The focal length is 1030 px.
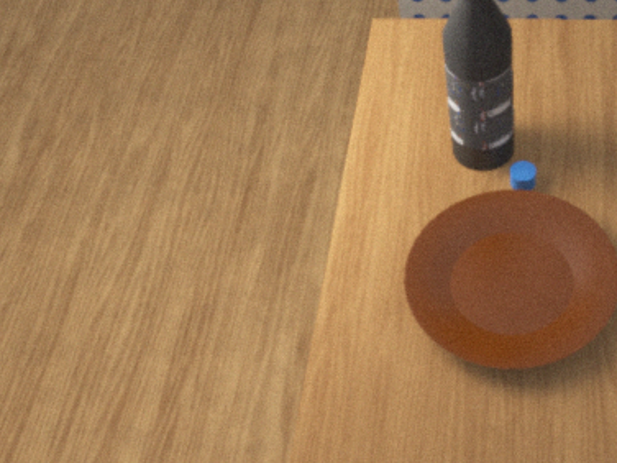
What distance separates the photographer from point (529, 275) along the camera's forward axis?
110.7cm

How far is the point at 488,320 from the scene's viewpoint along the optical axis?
108.2cm

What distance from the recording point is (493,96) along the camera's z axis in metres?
1.112

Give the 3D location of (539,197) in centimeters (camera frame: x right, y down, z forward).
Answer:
(26.2, -3.8, 114.9)

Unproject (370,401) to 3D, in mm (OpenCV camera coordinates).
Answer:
(64, 173, 1055)

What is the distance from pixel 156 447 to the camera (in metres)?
1.835

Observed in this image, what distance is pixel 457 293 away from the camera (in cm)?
111.0

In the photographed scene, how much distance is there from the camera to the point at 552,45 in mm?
1320

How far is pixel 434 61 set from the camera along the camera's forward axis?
133.7 centimetres

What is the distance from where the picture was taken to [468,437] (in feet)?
3.317

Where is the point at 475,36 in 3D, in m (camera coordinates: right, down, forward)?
(0.173, -0.203, 1.054)

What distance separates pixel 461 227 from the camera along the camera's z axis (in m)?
1.152
